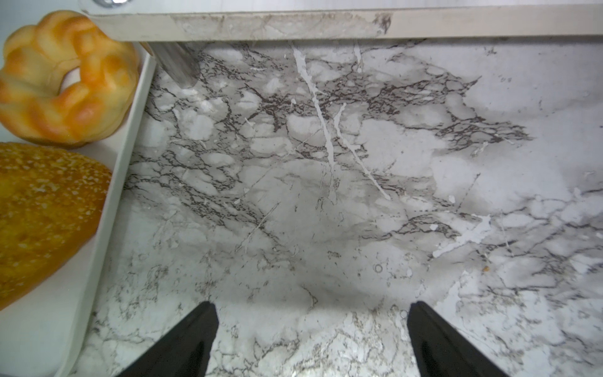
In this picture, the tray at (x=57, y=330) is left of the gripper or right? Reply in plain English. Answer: With the gripper as reference, the tray at (x=57, y=330) sits to the left.
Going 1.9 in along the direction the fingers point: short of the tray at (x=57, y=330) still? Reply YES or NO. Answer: NO
